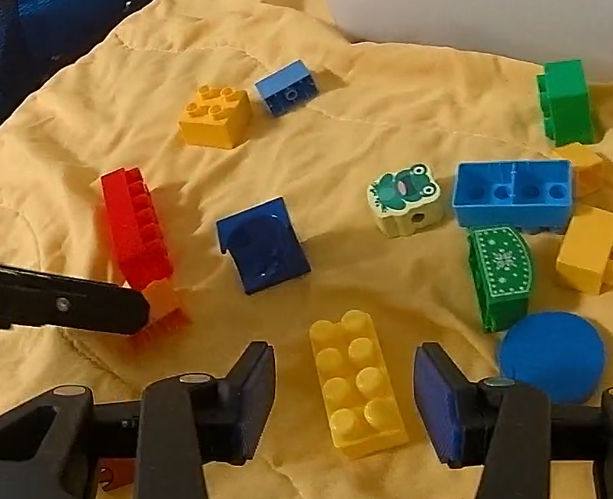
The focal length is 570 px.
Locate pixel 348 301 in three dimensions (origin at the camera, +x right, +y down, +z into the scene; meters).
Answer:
(0.016, 0.021, 0.225)

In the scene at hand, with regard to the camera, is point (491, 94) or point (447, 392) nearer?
point (447, 392)

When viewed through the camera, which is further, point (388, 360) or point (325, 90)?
point (325, 90)

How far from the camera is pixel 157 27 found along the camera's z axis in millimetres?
408

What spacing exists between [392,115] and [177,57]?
178 millimetres

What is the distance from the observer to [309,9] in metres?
0.38

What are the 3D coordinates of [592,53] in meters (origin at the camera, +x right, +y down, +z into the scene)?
(0.139, -0.095, 0.243)

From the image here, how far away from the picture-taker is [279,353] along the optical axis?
0.22 metres

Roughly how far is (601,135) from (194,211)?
20.0cm

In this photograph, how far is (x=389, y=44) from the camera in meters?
0.30

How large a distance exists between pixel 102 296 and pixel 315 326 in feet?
0.26

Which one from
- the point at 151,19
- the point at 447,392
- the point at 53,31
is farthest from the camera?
the point at 53,31

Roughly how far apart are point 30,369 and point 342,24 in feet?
0.86

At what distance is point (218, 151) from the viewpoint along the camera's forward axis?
1.005 ft

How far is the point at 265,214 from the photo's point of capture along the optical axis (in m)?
0.23

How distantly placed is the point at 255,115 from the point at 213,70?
6.0cm

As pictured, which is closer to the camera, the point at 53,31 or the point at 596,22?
the point at 596,22

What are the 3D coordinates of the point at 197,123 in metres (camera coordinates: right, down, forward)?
(-0.059, -0.067, 0.299)

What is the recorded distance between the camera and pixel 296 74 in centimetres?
30.4

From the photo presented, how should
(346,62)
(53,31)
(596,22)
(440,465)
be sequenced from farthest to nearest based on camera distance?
(53,31)
(346,62)
(596,22)
(440,465)

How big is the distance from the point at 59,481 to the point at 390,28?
0.30 meters

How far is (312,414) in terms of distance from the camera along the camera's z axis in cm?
19.9

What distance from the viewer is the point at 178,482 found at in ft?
0.22
